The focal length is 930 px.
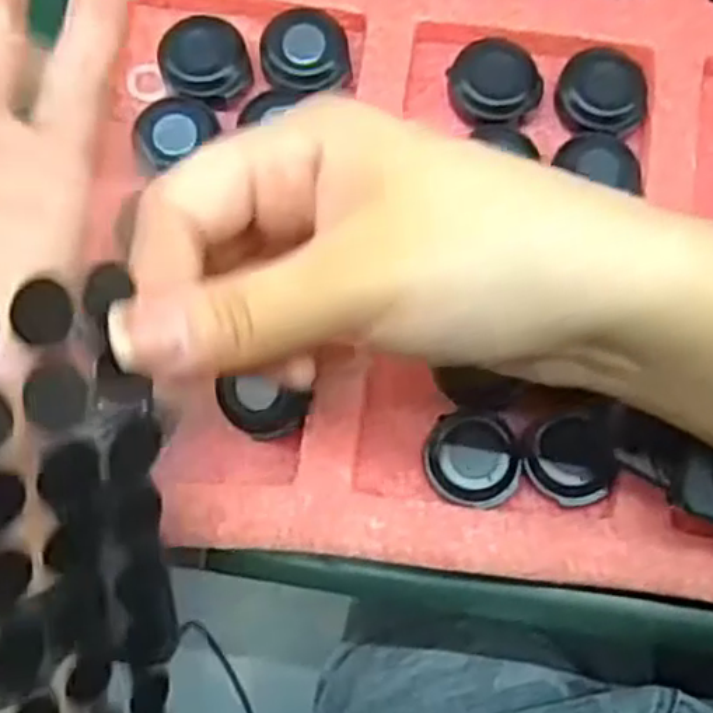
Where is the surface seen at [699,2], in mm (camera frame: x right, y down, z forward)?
(118, -121, 322)

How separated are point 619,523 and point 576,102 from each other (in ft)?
0.460

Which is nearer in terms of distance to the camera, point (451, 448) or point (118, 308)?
point (118, 308)

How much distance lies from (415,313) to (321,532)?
4.60 inches

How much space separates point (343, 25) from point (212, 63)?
0.154 feet

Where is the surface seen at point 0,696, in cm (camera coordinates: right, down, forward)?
(-6.2, 5.9, 16.1)

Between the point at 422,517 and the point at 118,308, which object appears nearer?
the point at 118,308

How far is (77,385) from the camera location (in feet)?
0.556

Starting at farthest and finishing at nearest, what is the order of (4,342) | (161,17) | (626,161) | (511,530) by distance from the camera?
(161,17) > (626,161) > (511,530) > (4,342)

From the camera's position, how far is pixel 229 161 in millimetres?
191

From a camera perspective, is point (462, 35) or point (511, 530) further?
point (462, 35)

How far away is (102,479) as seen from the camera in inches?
6.97

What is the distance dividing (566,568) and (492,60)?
0.546ft

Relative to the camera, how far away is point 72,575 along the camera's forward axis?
0.176 metres

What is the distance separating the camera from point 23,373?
160 millimetres

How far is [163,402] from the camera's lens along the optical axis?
0.621 ft

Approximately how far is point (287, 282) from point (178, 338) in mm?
23

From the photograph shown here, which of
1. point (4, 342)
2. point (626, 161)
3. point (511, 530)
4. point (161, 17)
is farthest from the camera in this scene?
point (161, 17)

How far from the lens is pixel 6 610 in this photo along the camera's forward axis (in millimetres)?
163

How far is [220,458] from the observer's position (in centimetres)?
29.5

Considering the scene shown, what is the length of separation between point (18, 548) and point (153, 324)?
1.83 inches

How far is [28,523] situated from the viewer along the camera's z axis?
0.165 metres

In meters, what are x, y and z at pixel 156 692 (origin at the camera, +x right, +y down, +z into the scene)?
(-0.044, 0.075, 0.204)
